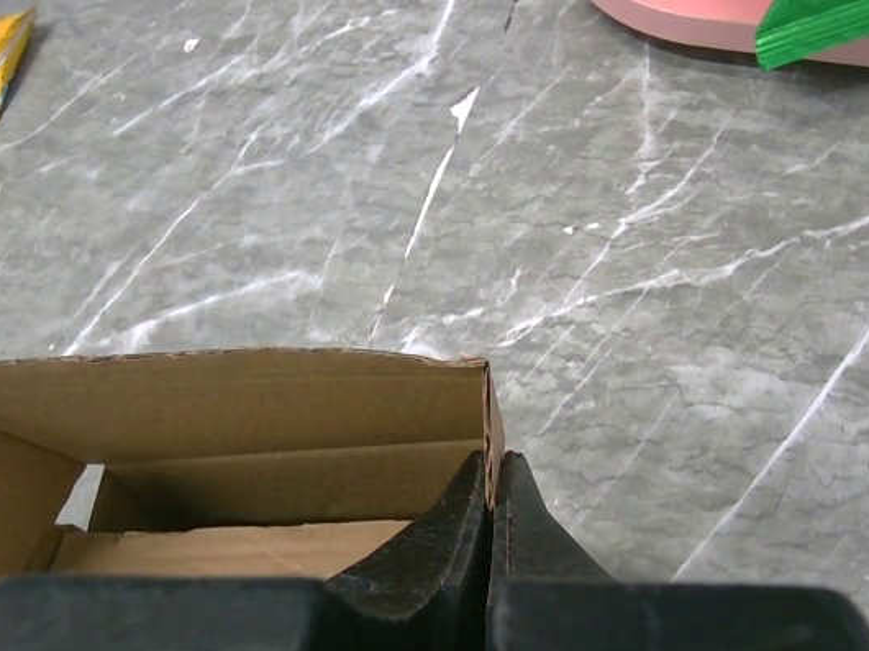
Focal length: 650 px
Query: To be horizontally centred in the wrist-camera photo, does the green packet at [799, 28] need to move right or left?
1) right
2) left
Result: 2
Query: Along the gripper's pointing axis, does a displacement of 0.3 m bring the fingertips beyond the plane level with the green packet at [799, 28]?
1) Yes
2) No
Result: 1
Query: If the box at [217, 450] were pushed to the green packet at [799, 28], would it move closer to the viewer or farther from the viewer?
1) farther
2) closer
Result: 1
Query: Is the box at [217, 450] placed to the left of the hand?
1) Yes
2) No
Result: 1
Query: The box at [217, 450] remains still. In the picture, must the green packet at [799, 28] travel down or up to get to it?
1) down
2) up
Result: 1
